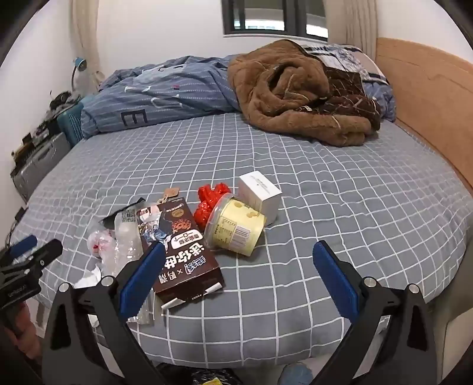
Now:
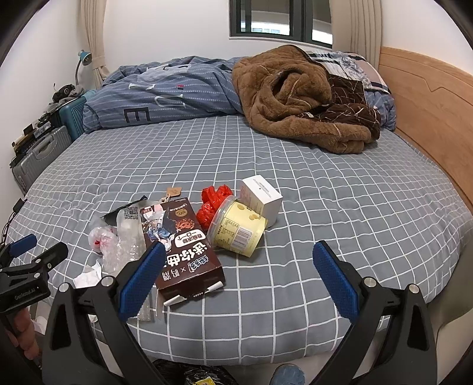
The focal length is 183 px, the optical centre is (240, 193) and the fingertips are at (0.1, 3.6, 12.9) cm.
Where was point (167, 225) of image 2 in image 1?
[163, 227]
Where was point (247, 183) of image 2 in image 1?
[244, 180]
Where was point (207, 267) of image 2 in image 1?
[204, 268]
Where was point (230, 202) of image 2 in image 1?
[227, 200]
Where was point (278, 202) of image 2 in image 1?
[277, 198]
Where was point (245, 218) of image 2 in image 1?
[243, 216]
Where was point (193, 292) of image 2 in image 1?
[192, 294]
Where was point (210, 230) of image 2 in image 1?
[207, 230]
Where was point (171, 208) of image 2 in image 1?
[168, 209]
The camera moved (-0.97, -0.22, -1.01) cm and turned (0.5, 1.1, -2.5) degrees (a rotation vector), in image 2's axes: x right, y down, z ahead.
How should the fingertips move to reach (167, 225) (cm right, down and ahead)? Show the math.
In image 1: (163, 227)
Lens distortion: small
Corrected for the turn = (163, 227) rotated by (-0.5, -1.1, 2.5) degrees = (157, 225)
Shift in x = 157 − 167 = -10 px
Pixels from centre = 157 − 240 = -83 px
Depth = (focal length × move right − pixels from centre × move ahead) / shift = (183 × (-0.97) − (-83) × (-1.01)) / (-10) = (-177.51 − 83.83) / (-10) = -261.34 / (-10) = 26.1 cm
Right of the camera ≈ -11.3 cm
Down from the camera ≈ 5.0 cm
From the fingertips = (right, down, depth) − fingertips = (-11.3, 5.0, 26.1) − (0.1, 3.6, 12.9) = (-11.4, 1.4, 13.2) cm
Between the fingers? no
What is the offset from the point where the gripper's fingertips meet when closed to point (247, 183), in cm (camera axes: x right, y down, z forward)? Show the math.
In image 1: (244, 180)
Lens distortion: small
Corrected for the turn = (244, 180) rotated by (-0.5, -1.1, 2.5) degrees = (241, 182)
Shift in x = 241 − 247 = -6 px, too small to triangulate
Estimated depth ≈ 31.7 cm
Right of the camera = (x − centre x) × depth / focal length = (247 − 240) × 31.7 / 183 = 1.2 cm
Down from the camera = (y − centre y) × depth / focal length = (183 − 193) × 31.7 / 183 = -1.7 cm
From the fingertips = (right, down, depth) − fingertips = (1.2, -1.7, 31.7) − (0.1, 3.6, 12.9) = (1.1, -5.3, 18.8) cm
Between the fingers? no
